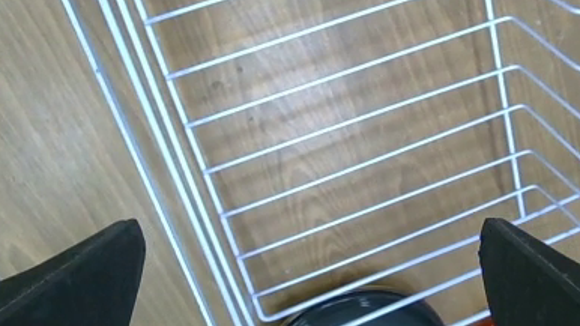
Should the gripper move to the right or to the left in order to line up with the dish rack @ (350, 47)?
Right.

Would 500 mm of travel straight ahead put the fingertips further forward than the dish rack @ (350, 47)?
Yes.

